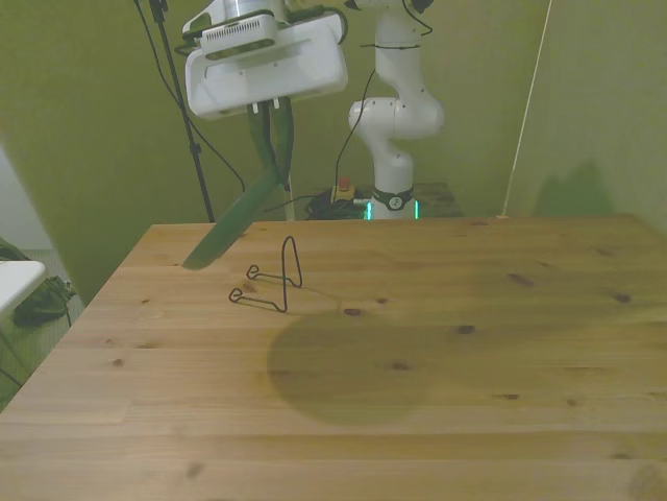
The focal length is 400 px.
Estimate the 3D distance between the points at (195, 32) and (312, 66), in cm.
14.7
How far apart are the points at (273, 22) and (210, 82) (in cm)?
10.4
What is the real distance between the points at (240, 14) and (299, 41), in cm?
7.0
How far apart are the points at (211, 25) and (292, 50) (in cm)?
10.0
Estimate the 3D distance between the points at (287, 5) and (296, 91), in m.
0.093
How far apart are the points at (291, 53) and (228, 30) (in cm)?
8.3
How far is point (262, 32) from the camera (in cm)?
46.1
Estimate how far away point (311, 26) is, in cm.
45.5
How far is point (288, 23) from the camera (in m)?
0.461
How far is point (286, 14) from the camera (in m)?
0.467
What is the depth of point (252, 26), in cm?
46.0
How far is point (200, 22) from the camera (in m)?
0.474
